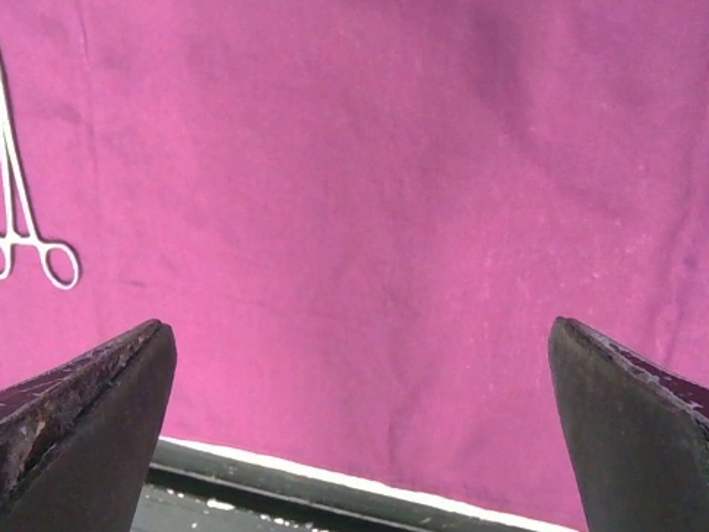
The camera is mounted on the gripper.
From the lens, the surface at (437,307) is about 32.3 cm away.
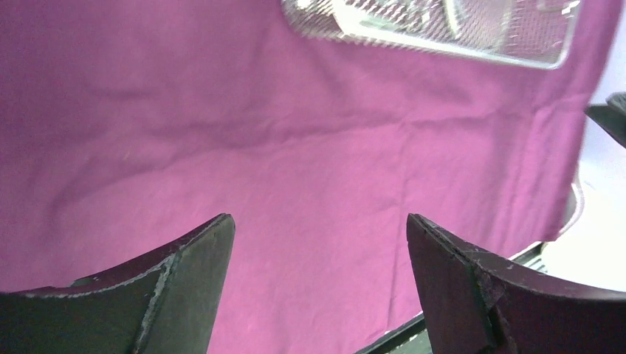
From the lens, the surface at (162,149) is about 20.8 cm away.
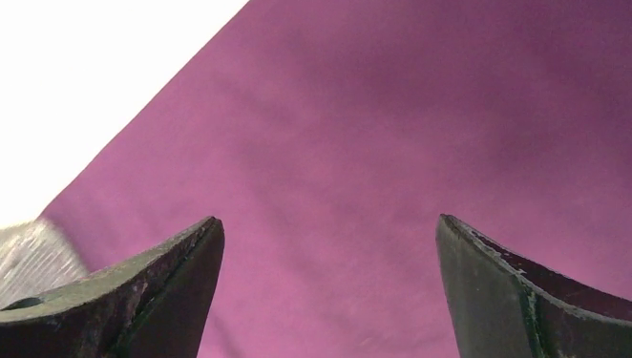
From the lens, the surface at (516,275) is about 8.8 cm away.
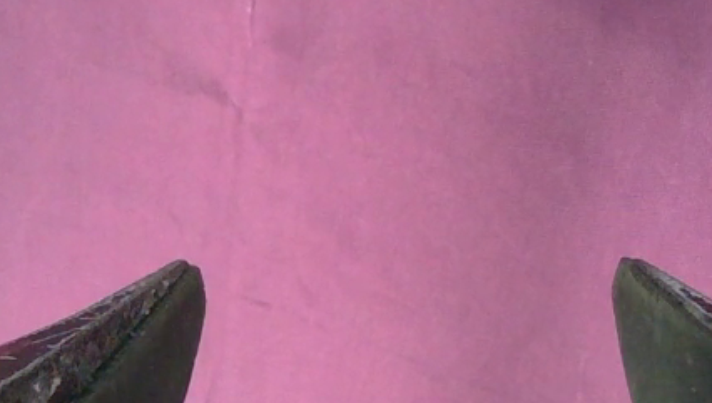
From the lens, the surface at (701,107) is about 23.4 cm away.
